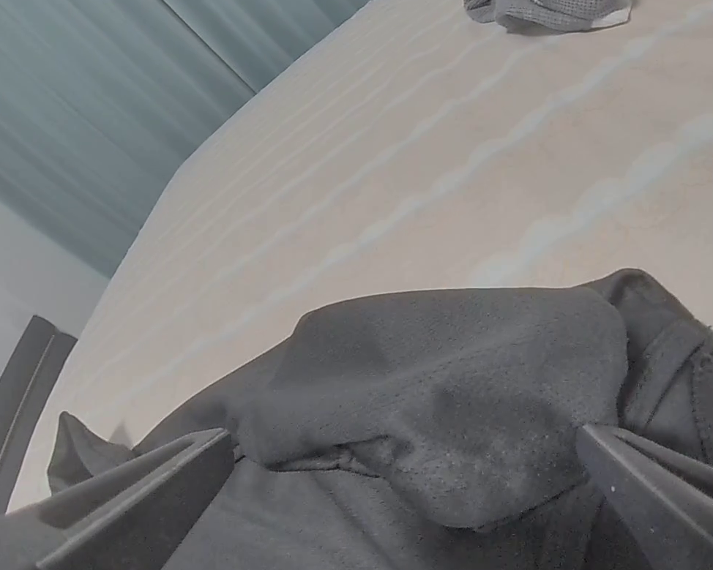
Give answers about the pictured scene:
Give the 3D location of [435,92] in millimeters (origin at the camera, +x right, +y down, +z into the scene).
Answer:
(63, -156, 280)

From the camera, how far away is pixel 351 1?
1144 millimetres

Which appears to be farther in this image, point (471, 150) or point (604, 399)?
point (471, 150)

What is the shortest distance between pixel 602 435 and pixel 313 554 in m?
0.12

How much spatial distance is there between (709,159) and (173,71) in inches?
67.49

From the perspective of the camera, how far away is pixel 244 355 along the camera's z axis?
0.821 feet

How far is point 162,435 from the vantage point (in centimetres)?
22.8

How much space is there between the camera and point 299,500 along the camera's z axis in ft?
0.50

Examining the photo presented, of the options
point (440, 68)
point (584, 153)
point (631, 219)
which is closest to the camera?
point (631, 219)

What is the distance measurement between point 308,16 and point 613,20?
4.390ft

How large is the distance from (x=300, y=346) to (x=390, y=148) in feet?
0.59

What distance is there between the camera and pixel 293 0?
1.14 m

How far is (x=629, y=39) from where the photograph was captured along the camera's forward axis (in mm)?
164

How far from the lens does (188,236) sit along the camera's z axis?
0.54 meters

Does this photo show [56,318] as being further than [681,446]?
Yes

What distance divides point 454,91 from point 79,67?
1.81 meters

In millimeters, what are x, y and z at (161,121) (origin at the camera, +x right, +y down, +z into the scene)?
(-878, -701, 1496)

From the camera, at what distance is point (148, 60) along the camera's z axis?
1284 mm

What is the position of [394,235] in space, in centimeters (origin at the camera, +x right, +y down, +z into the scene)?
(2.1, -2.8, 21.2)

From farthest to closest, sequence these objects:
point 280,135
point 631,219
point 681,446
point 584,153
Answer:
1. point 280,135
2. point 584,153
3. point 631,219
4. point 681,446

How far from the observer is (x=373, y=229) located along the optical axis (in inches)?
9.05

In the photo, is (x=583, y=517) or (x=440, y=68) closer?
(x=583, y=517)

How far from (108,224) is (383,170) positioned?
2.22 metres
